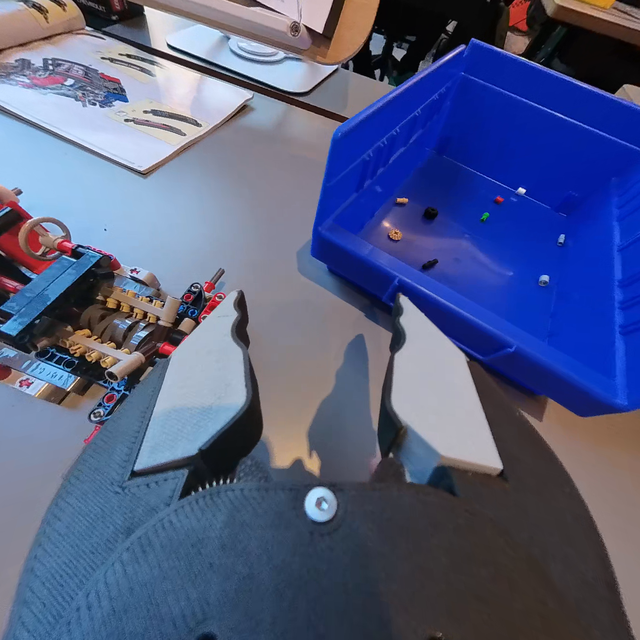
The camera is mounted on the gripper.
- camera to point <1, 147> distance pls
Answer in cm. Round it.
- The depth is 23 centimetres.
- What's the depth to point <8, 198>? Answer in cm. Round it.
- It's roughly 14 centimetres from the lens.
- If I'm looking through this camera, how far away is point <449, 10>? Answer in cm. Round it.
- The camera is 111 centimetres from point <449, 10>.
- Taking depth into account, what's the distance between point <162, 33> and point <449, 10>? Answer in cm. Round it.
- They're about 135 centimetres apart.
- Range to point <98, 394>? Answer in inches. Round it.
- I'd say 6 inches.
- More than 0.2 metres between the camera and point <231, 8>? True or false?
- true
